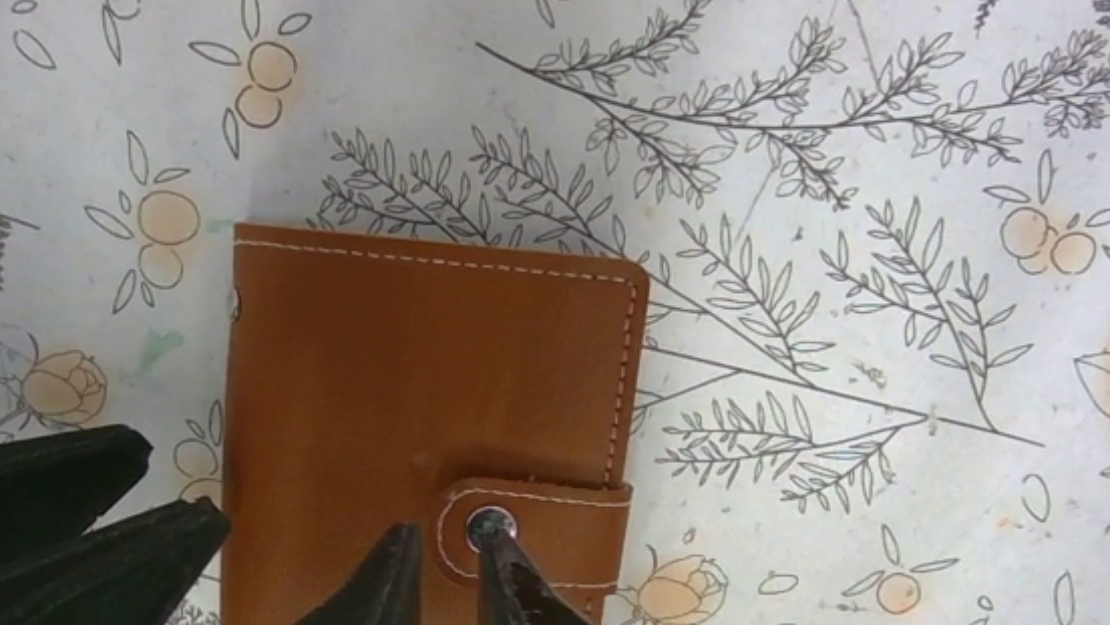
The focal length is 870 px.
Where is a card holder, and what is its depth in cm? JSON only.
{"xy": [435, 362], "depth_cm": 16.4}
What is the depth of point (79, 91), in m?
0.172
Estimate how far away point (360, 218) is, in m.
0.174
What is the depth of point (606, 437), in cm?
16.5
